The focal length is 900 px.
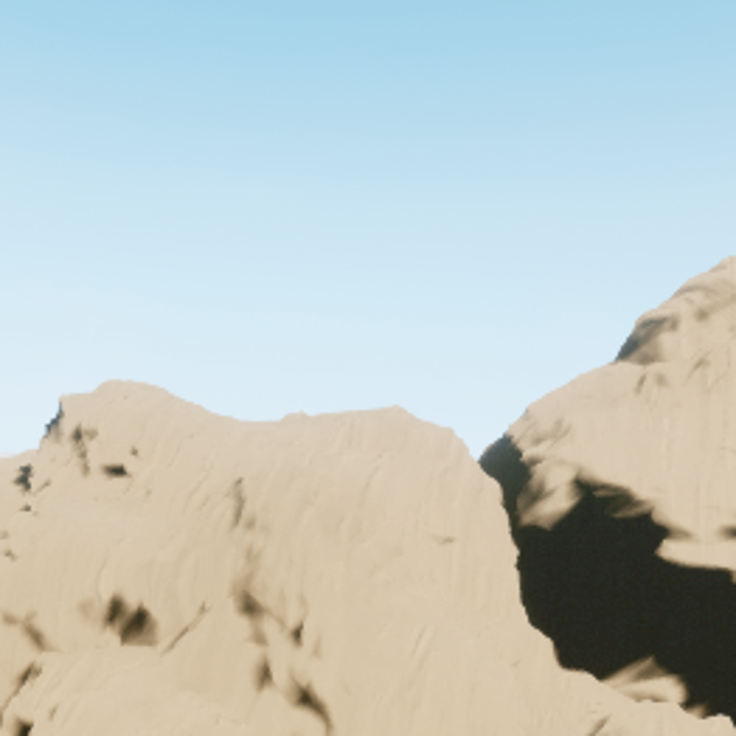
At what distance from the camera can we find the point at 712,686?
54.4m

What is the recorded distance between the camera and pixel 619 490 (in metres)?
57.2

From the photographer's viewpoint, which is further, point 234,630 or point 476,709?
point 234,630

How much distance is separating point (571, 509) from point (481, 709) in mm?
19209

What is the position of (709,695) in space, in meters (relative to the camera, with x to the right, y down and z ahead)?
(17.36, 17.26, 54.05)

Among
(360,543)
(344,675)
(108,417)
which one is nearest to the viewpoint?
(344,675)

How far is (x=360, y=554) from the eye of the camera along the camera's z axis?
1883 inches

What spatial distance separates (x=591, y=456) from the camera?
5880 centimetres

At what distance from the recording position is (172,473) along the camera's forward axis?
52744 millimetres

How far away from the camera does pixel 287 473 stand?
47.8 m

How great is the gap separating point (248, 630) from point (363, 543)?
800 centimetres

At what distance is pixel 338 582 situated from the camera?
45.5 m

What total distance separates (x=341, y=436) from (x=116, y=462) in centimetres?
1481

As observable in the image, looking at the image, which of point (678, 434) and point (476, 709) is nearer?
point (476, 709)

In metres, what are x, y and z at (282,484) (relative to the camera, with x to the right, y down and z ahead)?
(-4.88, 6.06, 47.45)

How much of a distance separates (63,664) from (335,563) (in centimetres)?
1392

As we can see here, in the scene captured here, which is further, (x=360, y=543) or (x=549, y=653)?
(x=549, y=653)

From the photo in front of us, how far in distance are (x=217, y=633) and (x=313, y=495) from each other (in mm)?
8853

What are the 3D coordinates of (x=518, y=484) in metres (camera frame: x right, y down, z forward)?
(8.92, 7.38, 61.58)

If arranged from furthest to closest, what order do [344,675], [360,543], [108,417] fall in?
[108,417]
[360,543]
[344,675]

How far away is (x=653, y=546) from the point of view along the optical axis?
186 feet

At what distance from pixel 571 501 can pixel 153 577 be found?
27.0m

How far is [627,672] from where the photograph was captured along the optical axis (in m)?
56.5
